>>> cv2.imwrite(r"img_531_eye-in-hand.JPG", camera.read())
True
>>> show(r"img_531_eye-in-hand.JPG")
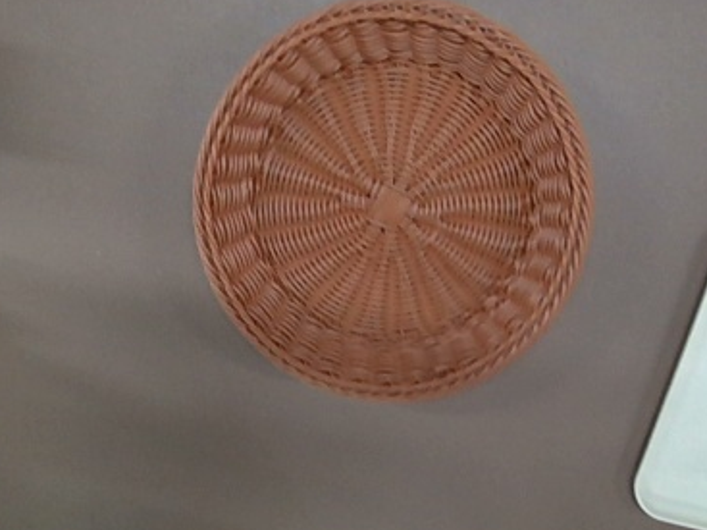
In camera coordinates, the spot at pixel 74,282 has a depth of 25.0 in.
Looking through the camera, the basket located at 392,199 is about 23.5 in away.
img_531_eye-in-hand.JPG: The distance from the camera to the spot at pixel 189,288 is 24.8 in.
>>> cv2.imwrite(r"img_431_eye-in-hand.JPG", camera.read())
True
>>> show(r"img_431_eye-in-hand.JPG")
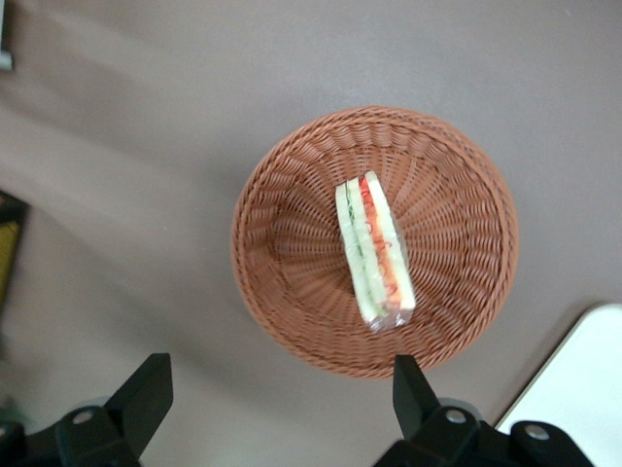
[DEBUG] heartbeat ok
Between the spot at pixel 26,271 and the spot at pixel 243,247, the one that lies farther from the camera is the spot at pixel 26,271.
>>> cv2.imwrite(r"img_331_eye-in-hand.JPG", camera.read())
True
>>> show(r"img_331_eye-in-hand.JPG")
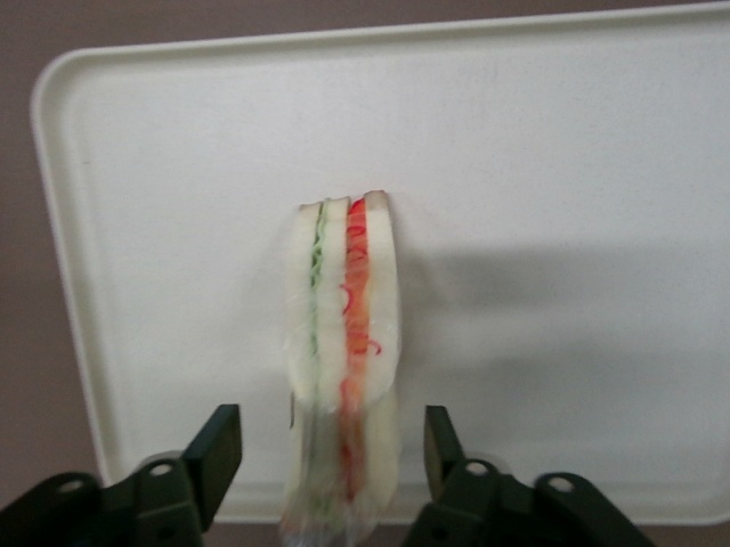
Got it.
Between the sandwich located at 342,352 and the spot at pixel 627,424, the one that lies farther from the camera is the spot at pixel 627,424.
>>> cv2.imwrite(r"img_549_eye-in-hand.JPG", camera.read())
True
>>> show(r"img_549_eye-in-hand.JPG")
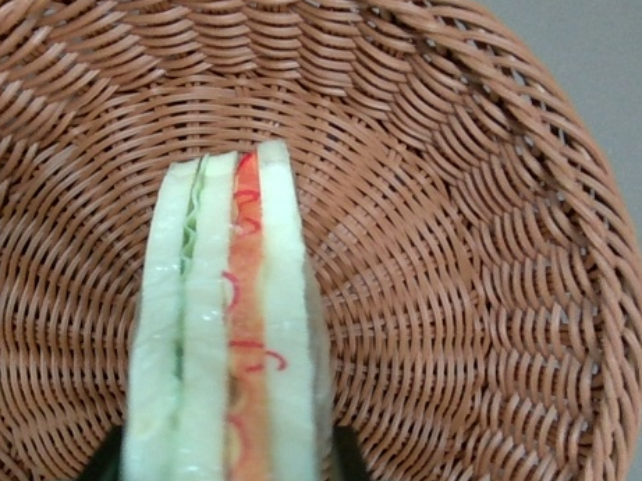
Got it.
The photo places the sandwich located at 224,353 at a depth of 5.7 in.
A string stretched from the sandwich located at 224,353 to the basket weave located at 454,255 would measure 4.6 in.
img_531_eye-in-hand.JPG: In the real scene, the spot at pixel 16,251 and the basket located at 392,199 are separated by 12.6 in, point to point.
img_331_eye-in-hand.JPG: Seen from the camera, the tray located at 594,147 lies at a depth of 8.6 in.
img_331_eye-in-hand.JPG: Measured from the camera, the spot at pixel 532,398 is 9.8 in away.
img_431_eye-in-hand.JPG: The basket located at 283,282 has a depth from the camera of 17.9 in.
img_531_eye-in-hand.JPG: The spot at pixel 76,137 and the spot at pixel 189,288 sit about 5.9 in from each other.
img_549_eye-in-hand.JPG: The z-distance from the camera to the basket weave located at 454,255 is 8.9 in.
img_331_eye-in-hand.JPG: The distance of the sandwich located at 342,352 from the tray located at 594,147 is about 6.3 in.
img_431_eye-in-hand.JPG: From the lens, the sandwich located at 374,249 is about 13.8 in away.
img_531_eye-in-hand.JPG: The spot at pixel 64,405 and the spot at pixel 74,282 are 4.4 in apart.
